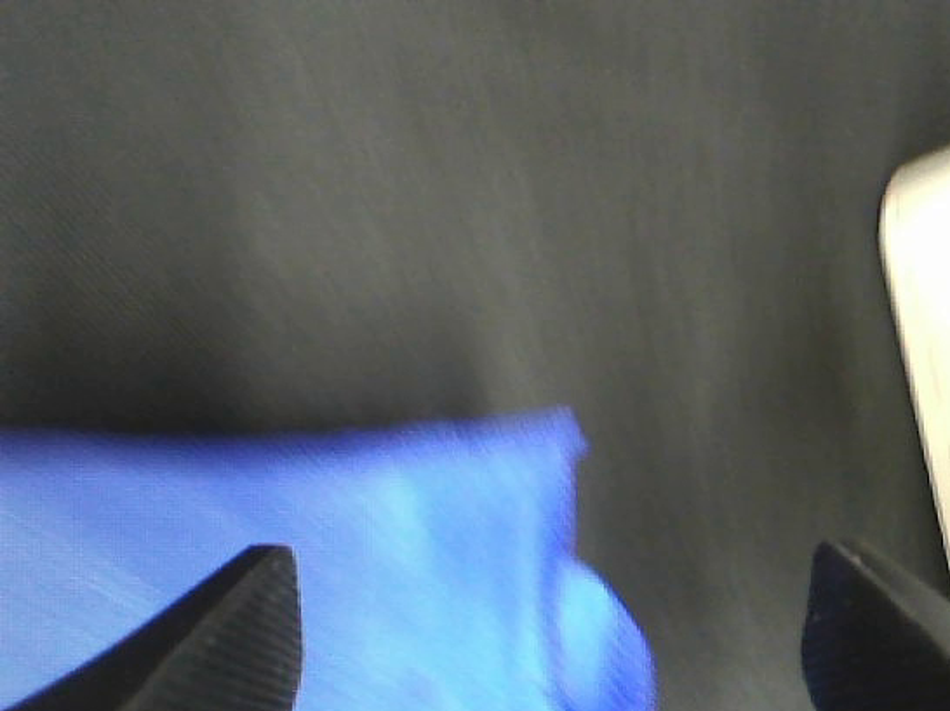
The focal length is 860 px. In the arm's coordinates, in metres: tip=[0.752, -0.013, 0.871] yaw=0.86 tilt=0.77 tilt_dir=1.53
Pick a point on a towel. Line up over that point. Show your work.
Towel: pixel (402, 593)
Going straight down, the gripper lands at: (244, 533)
Offset right in the image ~ 0.046 m
Offset up in the image ~ -0.020 m
Image right, in the arm's axes = (cos(yaw), sin(yaw)) = (cos(0.86), sin(0.86)) = (0.652, 0.758)
Image up, in the arm's axes = (-sin(yaw), cos(yaw)) = (-0.758, 0.652)
Move = offset right * image right + offset up * image up = 0.046 * (0.652, 0.758) + (-0.020) * (-0.758, 0.652) = (0.045, 0.022) m
Target = tip + move = (0.752, -0.013) + (0.045, 0.022) = (0.797, 0.009) m
Distance to move = sqrt(0.045**2 + 0.022**2) = 0.050 m
Lined up already (within 0.02 m)? 0.050 >= 0.02, so no
